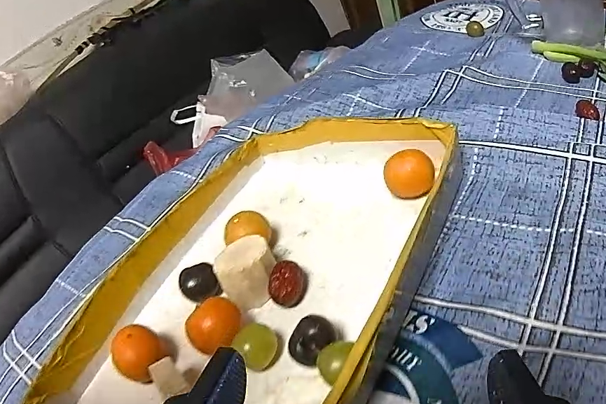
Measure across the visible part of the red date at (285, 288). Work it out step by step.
Physical size ≈ 2.7 cm
Endpoints: (278, 305), (297, 264)
Size in the image = sqrt((297 - 278)^2 + (305 - 264)^2) = 45 px
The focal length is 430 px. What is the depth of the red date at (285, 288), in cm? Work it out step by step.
Depth = focal length * physical size / size in the image = 430 * 2.7 / 45 = 25.8 cm
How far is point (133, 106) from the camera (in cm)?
92.0
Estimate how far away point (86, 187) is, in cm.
83.7
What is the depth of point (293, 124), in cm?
41.3
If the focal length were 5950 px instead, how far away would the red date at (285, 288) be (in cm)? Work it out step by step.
Depth = focal length * physical size / size in the image = 5950 * 2.7 / 45 = 357.0 cm
